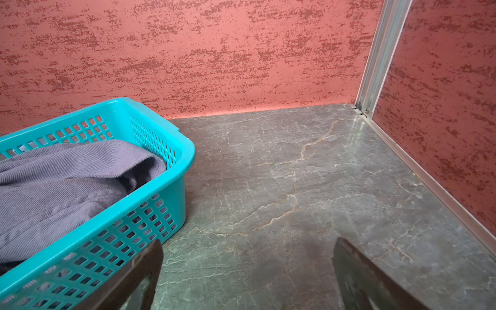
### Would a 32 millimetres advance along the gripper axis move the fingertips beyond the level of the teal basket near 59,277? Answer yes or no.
yes

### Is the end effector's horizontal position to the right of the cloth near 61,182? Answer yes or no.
yes

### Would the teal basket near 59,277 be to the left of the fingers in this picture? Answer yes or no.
yes

